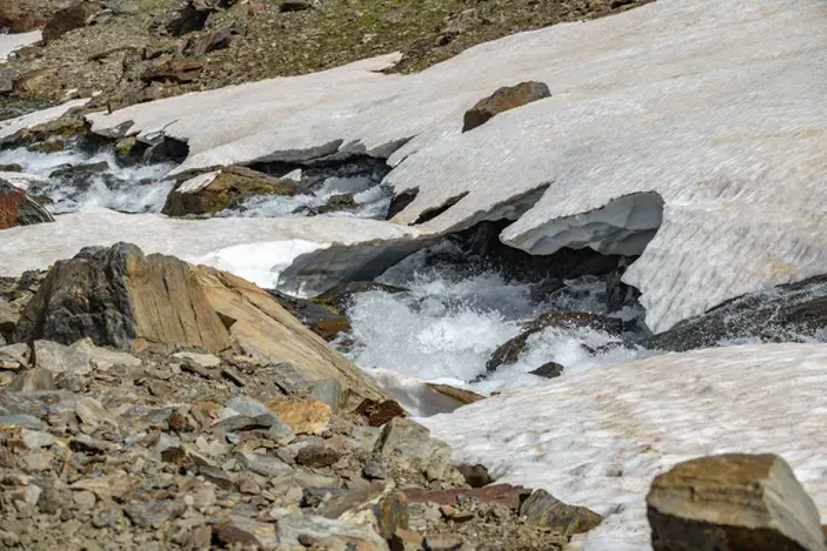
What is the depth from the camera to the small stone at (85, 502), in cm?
618.6
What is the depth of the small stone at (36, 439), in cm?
682.0
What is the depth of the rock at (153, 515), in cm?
614.8
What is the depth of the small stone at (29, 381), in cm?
837.5
